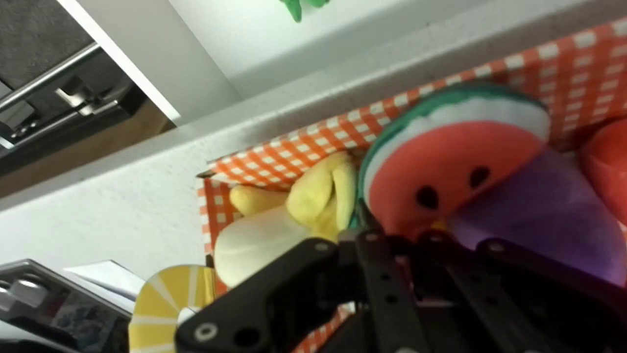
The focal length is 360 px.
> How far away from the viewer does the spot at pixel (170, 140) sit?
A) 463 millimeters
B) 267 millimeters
B) 267 millimeters
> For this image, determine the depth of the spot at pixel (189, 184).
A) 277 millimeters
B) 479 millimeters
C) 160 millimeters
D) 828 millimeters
A) 277 millimeters
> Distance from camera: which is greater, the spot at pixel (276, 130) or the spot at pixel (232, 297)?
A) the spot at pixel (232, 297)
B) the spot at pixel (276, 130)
B) the spot at pixel (276, 130)
